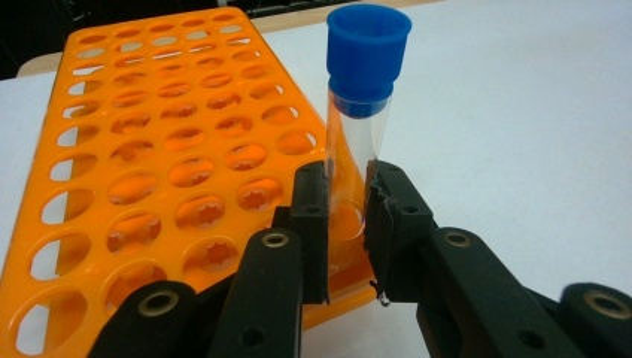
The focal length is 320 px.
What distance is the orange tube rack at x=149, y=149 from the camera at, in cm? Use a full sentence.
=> The camera is separated from the orange tube rack at x=149, y=149 by 14.3 centimetres.
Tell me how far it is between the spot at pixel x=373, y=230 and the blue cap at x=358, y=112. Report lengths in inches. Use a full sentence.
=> The segment joining the spot at pixel x=373, y=230 and the blue cap at x=358, y=112 has a length of 1.4 inches.
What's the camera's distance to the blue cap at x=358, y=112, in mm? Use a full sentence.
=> In this image, the depth of the blue cap at x=358, y=112 is roughly 61 millimetres.
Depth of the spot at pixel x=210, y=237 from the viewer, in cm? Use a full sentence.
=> Relative to the camera, the spot at pixel x=210, y=237 sits at a depth of 10.9 centimetres.
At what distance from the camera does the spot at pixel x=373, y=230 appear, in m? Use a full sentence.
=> The spot at pixel x=373, y=230 sits 0.084 metres from the camera.
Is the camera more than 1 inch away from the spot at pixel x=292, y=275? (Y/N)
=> Y
